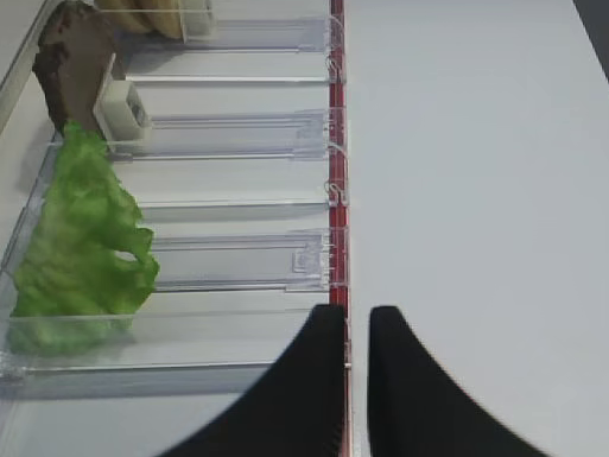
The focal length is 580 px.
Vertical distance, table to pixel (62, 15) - 9 centimeters
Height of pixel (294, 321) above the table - 0 centimeters
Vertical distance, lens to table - 28 centimeters
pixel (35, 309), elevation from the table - 3 centimeters
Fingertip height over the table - 17 centimeters
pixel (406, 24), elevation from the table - 0 centimeters
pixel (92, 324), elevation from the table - 2 centimeters
